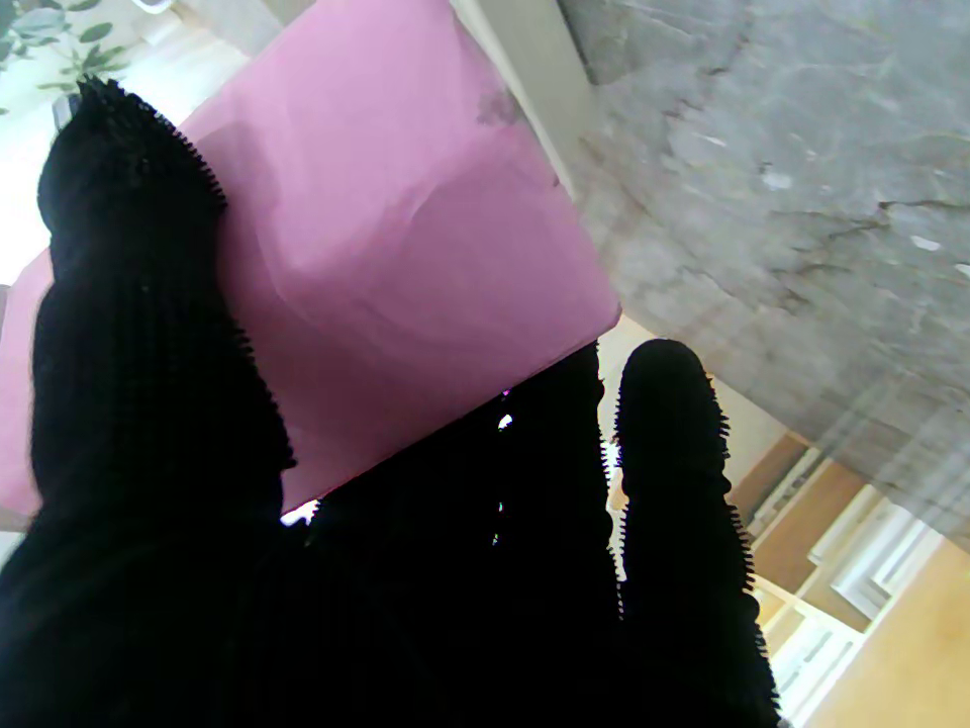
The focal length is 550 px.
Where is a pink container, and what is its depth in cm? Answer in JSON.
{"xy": [418, 289], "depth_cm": 8.4}
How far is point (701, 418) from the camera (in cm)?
10.8
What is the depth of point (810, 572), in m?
0.360
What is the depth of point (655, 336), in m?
0.458
